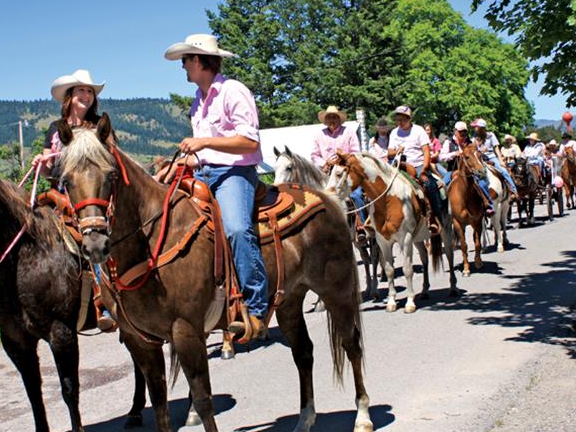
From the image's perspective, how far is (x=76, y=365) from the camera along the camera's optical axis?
5.56 meters

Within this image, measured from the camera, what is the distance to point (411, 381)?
23.0ft

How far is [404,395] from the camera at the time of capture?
6.61m

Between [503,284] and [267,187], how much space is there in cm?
773

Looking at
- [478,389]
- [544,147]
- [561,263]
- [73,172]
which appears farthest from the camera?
[544,147]

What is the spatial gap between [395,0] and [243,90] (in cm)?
4897

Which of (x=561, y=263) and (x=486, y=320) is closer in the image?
(x=486, y=320)

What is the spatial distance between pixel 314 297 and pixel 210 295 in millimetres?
8189

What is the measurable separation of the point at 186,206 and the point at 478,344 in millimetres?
4737

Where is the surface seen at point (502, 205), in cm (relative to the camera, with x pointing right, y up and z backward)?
(518, 25, -1778)

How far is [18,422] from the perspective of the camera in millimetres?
6764

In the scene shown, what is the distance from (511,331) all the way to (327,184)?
3302 millimetres

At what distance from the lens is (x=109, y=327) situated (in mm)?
5068

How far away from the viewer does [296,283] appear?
5.64 m

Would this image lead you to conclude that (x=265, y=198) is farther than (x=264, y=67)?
No

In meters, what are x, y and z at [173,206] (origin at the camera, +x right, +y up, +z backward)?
(-0.74, 0.06, -4.72)

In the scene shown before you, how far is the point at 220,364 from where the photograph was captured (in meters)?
8.42

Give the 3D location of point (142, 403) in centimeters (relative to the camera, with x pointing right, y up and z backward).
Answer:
(-130, -168, -650)

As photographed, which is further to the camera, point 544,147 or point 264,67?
point 264,67

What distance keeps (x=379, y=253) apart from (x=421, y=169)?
5.86 ft

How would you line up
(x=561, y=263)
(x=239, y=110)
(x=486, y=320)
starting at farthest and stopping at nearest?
1. (x=561, y=263)
2. (x=486, y=320)
3. (x=239, y=110)

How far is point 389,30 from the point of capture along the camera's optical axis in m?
49.6

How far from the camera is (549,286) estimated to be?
1160cm
